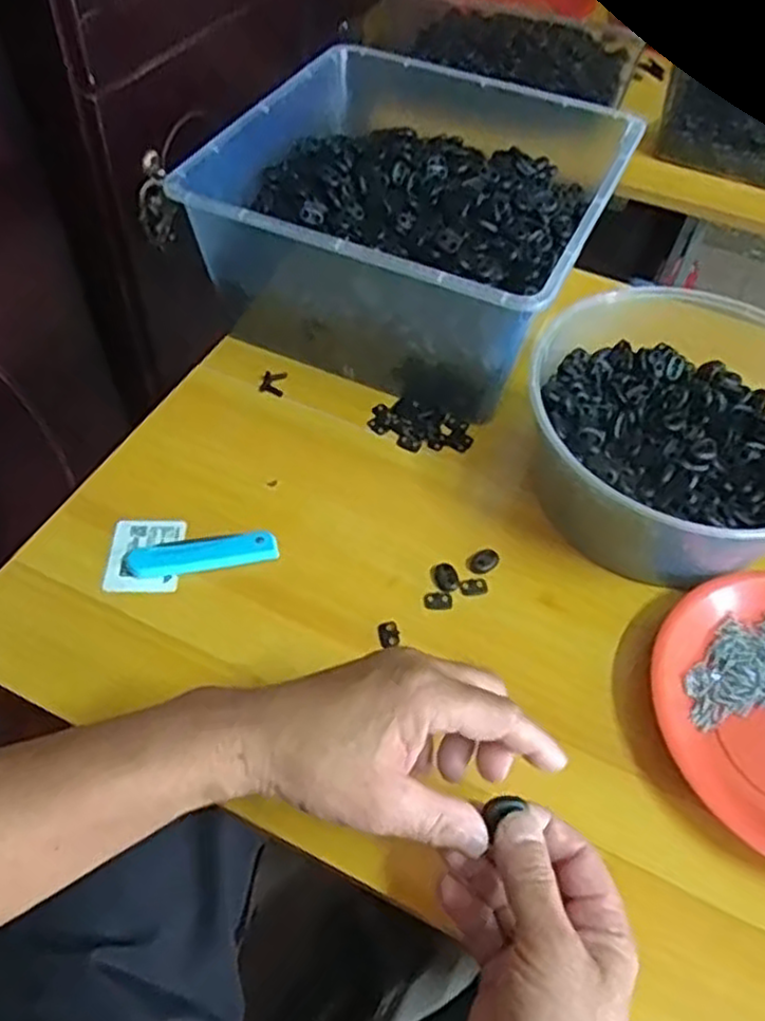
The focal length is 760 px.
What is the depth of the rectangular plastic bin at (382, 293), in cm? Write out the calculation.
Edge pixels: (184, 160), (558, 294)
True size ≈ 34.7 cm
Size in pixels = √((558 - 184)² + (294 - 160)²) = 397 px
Depth = focal length × true size / size in pixels = 760 × 34.7 / 397 = 66.4 cm
